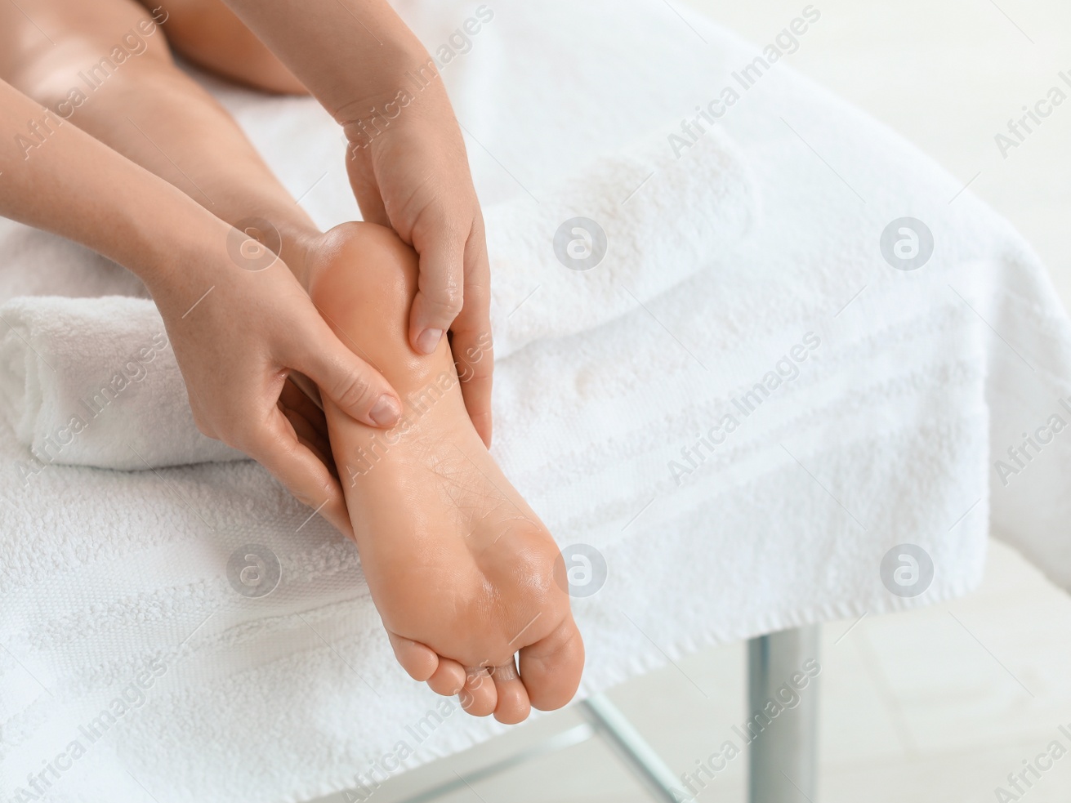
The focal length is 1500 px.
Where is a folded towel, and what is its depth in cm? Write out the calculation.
Location: (535, 295)
Opposite edges: (7, 410), (755, 196)
Size in the image = sqrt((755 - 7)^2 + (410 - 196)^2) = 778 px
Physical size ≈ 37.0 cm
Depth = focal length * physical size / size in the image = 1500 * 37.0 / 778 = 71.3 cm
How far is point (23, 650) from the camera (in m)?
0.622
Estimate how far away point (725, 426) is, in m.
0.730
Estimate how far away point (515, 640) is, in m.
0.620
